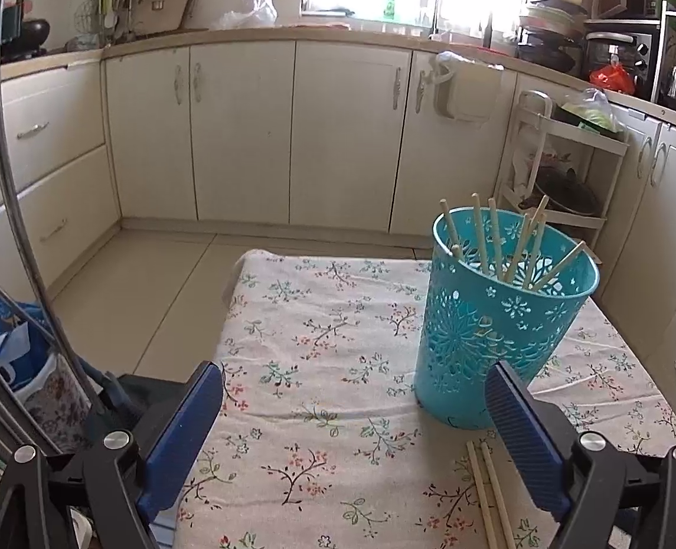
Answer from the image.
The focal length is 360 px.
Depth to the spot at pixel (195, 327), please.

About 983 millimeters.

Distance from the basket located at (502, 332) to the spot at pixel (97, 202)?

About 1446 millimeters.

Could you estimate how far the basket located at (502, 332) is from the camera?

About 216 millimeters.

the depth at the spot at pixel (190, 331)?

About 968 millimeters.

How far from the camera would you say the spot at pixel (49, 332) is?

About 502 millimeters.

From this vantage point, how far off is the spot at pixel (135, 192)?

About 1290 millimeters.

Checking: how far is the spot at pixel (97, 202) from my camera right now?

About 1168 millimeters.

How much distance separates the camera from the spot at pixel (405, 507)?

About 227 millimeters.

